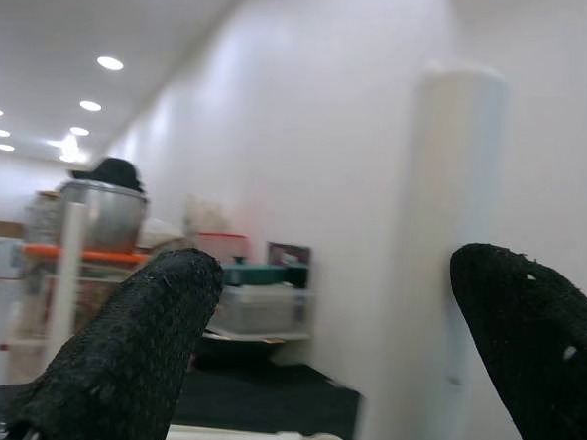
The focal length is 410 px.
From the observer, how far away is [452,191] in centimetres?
10.2

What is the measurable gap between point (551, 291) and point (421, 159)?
4.9cm

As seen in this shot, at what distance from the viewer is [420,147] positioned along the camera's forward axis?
0.359 feet

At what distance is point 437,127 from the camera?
106 millimetres

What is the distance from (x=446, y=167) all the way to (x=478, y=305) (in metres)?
0.04

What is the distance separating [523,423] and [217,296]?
73 mm

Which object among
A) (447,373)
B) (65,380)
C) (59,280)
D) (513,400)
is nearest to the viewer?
(65,380)

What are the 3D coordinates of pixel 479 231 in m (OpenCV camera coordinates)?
(0.048, 0.003, 0.102)

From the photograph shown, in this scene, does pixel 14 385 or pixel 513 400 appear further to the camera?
pixel 14 385

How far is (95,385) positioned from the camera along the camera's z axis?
5.5 centimetres

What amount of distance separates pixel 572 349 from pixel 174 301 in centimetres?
6.8

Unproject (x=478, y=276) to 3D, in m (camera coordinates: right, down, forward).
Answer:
(0.041, 0.013, 0.087)

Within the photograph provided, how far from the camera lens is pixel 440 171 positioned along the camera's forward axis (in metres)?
0.10

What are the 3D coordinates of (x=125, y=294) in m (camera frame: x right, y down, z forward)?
(-0.030, 0.013, 0.071)

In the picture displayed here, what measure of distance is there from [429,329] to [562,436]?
0.04 metres

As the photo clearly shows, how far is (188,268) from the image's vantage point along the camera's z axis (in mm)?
88

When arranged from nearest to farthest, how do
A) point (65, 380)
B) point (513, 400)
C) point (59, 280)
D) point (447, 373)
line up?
point (65, 380) → point (513, 400) → point (447, 373) → point (59, 280)

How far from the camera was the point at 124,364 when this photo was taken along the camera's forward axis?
0.195ft

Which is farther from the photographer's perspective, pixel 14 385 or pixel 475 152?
pixel 14 385

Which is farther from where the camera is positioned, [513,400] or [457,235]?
[457,235]

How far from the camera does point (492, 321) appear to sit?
81mm

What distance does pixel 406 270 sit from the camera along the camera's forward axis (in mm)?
106
